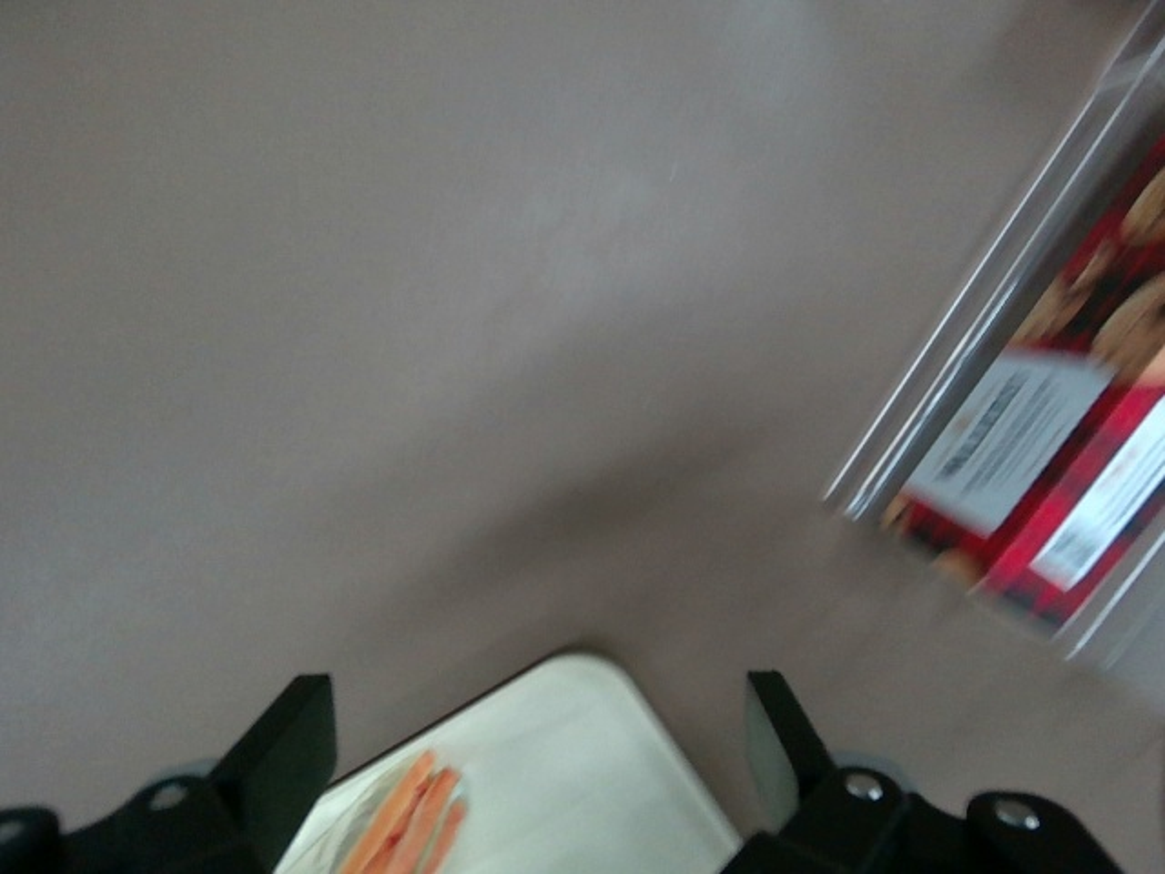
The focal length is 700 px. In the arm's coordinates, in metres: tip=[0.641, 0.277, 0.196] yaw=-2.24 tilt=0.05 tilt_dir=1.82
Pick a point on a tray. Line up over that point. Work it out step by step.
Tray: at (585, 782)
Where the gripper would land: (584, 476)
Error right in the picture ~ -0.004 m
Error up in the picture ~ -0.171 m
Picture right, in the arm's axes = (cos(yaw), sin(yaw)) = (cos(-2.24), sin(-2.24)) = (-0.620, -0.784)
Picture up, in the arm's axes = (-sin(yaw), cos(yaw)) = (0.784, -0.620)
Move = error right * picture right + error up * picture up = -0.004 * (-0.620, -0.784) + (-0.171) * (0.784, -0.620) = (-0.132, 0.109) m
Target = tip + move = (0.641, 0.277) + (-0.132, 0.109) = (0.509, 0.386) m
Distance to move = sqrt((-0.132)**2 + 0.109**2) = 0.171 m
Already lined up (within 0.02 m)? 0.171 >= 0.02, so no
